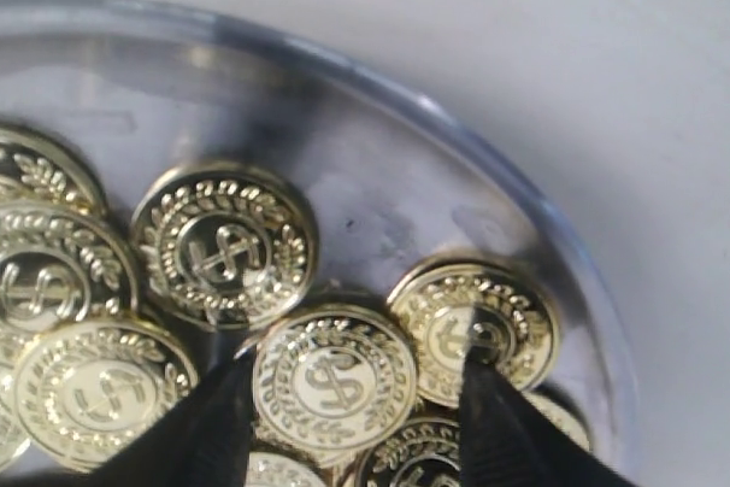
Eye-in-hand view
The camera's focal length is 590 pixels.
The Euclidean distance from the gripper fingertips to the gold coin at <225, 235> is 4.4 centimeters.
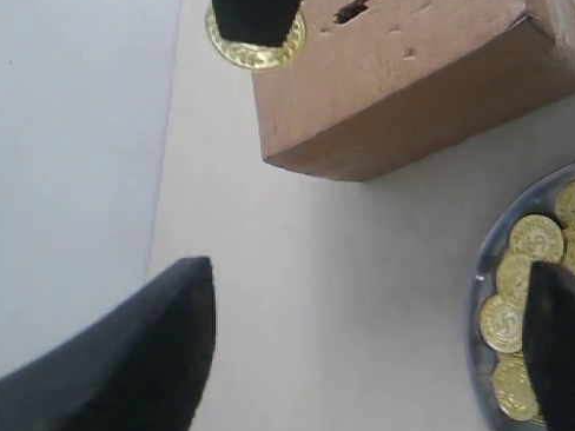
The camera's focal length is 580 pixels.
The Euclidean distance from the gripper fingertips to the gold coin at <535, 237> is 25.0 centimeters.
